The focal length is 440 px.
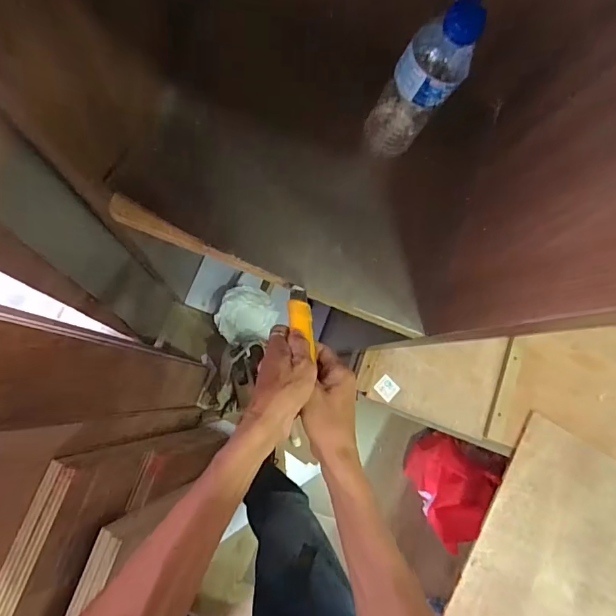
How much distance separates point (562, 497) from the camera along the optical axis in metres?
1.029

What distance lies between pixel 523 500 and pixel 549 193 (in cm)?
86.3

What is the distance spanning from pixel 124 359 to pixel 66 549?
28.2 cm

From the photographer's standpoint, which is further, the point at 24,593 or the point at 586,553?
the point at 586,553

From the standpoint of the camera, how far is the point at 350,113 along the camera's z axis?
23.28 inches

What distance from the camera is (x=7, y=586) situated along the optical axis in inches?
22.50

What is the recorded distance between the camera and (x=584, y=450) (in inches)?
40.58

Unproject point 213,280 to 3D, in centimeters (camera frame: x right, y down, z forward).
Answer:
(-27.7, -8.1, 130.5)

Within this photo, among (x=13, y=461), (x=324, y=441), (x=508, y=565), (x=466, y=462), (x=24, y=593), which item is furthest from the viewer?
(x=466, y=462)

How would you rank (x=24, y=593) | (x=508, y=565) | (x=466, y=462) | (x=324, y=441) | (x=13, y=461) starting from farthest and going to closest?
(x=466, y=462) → (x=508, y=565) → (x=24, y=593) → (x=13, y=461) → (x=324, y=441)

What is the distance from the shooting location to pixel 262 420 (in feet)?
1.316

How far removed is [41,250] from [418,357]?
2.474 feet

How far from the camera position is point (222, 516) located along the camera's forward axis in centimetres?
37.2

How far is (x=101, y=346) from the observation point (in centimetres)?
64.5

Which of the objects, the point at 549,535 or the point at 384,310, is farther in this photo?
the point at 549,535

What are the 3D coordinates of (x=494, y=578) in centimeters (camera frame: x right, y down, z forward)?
(41.5, 60.0, 98.2)

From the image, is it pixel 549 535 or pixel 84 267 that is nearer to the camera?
pixel 84 267

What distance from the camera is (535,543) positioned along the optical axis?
3.304 ft

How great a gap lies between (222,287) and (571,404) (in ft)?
3.207

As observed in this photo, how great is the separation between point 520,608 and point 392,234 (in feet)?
3.155

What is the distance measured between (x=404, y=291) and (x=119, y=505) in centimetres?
61.7

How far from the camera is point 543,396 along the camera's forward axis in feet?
3.487

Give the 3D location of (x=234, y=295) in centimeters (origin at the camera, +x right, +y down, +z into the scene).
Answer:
(-21.4, -3.5, 129.5)
